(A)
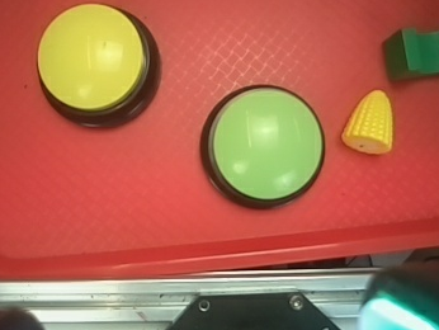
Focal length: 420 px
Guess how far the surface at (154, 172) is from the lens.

about 30.1 centimeters

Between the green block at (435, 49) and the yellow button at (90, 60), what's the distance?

about 24.3 centimeters

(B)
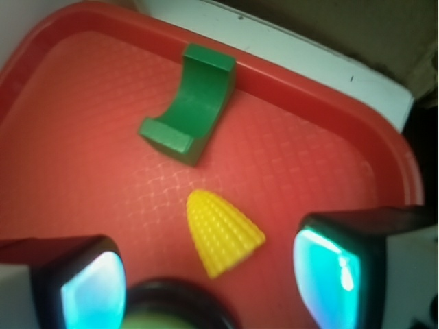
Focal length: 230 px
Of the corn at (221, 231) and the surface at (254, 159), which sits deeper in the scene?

the surface at (254, 159)

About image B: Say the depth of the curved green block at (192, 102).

about 13.7 centimeters

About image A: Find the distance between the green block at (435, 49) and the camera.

about 30.3 centimeters

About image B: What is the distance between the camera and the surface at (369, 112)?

about 12.3 centimeters

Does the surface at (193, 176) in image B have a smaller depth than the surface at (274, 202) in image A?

yes

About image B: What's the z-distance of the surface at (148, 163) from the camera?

about 14.5 centimeters

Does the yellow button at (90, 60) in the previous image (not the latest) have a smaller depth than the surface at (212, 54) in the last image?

no

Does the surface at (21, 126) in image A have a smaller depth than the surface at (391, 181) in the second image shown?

no

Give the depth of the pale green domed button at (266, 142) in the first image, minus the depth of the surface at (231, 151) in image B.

13.4 centimeters

